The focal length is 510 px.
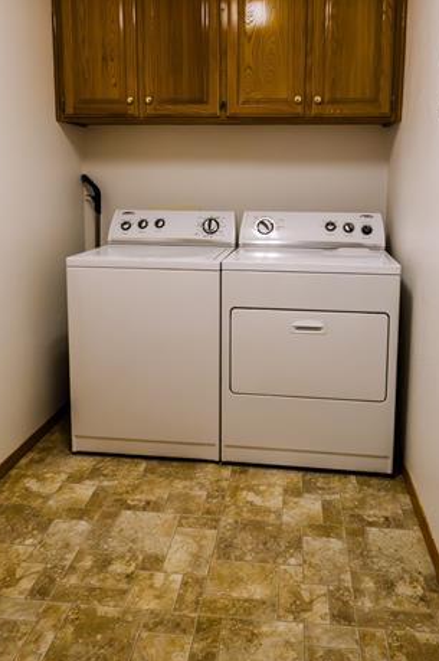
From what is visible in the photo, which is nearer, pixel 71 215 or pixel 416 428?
pixel 416 428

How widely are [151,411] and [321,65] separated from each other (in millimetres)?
1748

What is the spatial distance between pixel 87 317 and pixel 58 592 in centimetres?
102

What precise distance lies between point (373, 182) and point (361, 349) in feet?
3.28

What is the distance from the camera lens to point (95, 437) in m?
2.41

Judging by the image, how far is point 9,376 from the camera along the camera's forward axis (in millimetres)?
2234

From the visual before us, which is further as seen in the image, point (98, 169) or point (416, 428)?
point (98, 169)

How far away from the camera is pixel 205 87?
7.58 ft

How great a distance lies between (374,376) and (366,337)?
0.55ft

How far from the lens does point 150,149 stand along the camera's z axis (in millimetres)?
2699

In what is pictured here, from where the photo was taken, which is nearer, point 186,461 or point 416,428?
point 416,428

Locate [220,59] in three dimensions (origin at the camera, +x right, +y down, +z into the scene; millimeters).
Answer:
(5, -1282, 2258)

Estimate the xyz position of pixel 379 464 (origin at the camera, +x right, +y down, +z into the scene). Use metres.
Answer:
(0.67, 0.54, 2.23)

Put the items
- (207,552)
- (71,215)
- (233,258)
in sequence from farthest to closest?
1. (71,215)
2. (233,258)
3. (207,552)

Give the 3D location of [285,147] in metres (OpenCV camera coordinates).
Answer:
(0.35, -0.97, 2.59)

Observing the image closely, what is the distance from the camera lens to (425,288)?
184 centimetres

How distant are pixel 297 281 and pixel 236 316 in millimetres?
292

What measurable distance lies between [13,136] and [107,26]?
29.1 inches

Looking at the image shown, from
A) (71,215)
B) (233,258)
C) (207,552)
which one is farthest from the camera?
(71,215)

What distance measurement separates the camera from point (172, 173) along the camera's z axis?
272cm

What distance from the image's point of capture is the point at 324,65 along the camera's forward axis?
2200 millimetres

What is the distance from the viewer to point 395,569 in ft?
5.62

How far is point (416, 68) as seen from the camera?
1.92m
